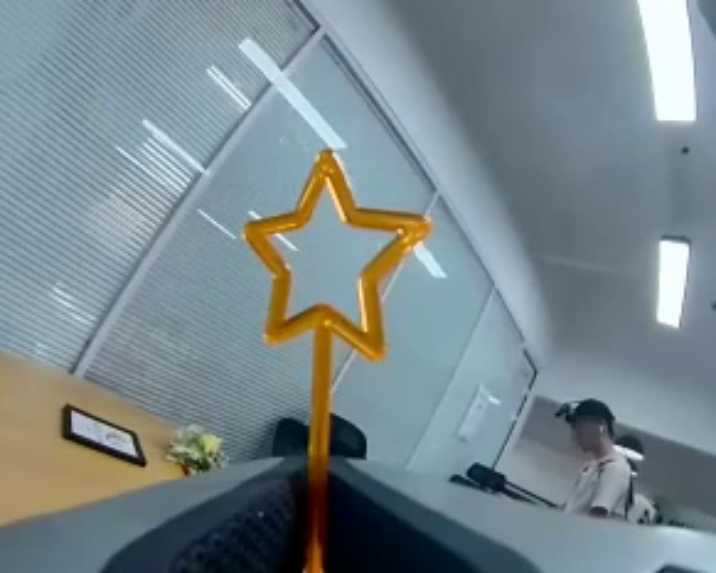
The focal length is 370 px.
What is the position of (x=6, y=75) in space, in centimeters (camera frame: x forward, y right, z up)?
(68.1, -96.5, 60.6)

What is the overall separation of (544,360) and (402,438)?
2.671m

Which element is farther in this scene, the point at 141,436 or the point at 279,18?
the point at 279,18

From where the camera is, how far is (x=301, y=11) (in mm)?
1316

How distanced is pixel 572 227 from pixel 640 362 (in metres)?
2.025

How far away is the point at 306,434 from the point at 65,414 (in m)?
1.107

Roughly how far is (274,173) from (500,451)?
13.018ft

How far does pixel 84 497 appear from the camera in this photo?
488 millimetres

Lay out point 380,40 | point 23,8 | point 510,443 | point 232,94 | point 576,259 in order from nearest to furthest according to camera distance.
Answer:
point 23,8, point 232,94, point 380,40, point 576,259, point 510,443

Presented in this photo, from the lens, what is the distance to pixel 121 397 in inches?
39.34

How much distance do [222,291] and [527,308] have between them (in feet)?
9.986

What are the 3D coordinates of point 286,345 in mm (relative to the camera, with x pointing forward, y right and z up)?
(1593, -309, -261)

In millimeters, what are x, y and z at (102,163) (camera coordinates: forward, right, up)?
(941, -771, 381)

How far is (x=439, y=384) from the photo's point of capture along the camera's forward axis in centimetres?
256.6

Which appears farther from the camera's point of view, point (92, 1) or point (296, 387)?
point (296, 387)

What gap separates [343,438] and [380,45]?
1.895 m

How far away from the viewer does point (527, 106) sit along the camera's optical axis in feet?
7.327

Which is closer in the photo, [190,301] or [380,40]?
[190,301]

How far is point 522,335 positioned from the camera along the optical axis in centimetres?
354.7

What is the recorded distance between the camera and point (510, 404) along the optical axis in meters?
3.790

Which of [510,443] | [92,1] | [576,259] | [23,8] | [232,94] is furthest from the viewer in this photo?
[510,443]

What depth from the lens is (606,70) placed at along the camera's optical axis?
1817mm

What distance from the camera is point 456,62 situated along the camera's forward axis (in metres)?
2.113
